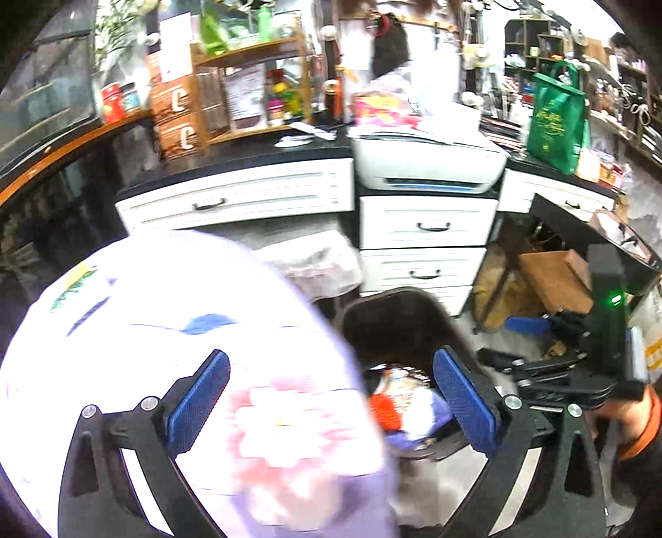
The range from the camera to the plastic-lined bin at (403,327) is 534 mm.
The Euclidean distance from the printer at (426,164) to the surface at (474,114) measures 199 mm.
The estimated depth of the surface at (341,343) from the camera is 217 mm.
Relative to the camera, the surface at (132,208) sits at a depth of 627 mm.
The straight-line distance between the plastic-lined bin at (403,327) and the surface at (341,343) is 354 mm.
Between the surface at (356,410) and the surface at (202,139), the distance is 964 mm.
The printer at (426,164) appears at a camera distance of 538 mm.
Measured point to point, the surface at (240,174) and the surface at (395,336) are 553 mm apart.
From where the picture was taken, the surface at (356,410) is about 167 mm away.
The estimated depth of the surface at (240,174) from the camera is 587 mm.
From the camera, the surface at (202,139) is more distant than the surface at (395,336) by 190 mm.
